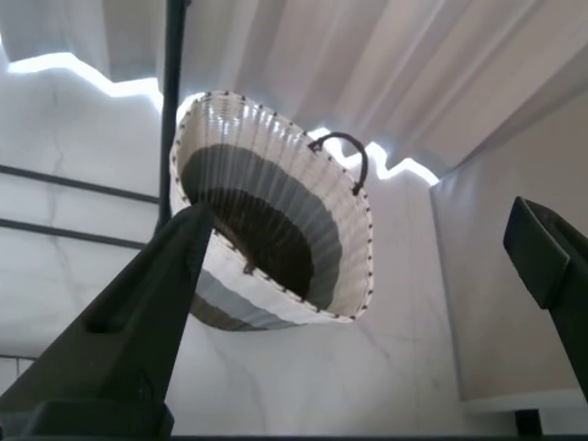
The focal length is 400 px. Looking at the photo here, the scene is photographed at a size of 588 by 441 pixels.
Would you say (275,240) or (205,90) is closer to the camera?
(275,240)

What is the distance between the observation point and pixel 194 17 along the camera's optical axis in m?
1.051

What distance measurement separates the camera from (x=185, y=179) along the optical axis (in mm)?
865

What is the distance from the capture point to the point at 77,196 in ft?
3.538

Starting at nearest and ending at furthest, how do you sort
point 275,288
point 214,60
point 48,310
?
point 275,288
point 48,310
point 214,60

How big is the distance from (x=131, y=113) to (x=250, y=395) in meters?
0.872

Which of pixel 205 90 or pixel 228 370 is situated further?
pixel 205 90

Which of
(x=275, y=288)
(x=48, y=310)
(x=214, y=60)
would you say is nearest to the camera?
(x=275, y=288)

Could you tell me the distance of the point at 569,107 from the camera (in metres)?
1.062

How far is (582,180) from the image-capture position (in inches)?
38.95

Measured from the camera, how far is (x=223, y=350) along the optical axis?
1042 millimetres

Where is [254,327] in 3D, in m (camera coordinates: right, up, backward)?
(-0.091, -0.248, -0.930)

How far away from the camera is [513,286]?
3.682ft

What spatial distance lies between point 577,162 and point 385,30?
638 millimetres

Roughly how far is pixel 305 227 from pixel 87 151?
64.0cm

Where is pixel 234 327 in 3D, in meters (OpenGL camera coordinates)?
(-0.141, -0.257, -0.969)

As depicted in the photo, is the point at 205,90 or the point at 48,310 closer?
the point at 48,310

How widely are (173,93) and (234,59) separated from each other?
1.790 ft

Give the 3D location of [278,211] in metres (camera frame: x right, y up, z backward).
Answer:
(-0.038, 0.024, -1.030)

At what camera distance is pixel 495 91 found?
3.761 feet

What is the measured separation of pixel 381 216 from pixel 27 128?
3.526ft

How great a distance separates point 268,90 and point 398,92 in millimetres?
415

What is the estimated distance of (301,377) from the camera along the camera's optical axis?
1.084m
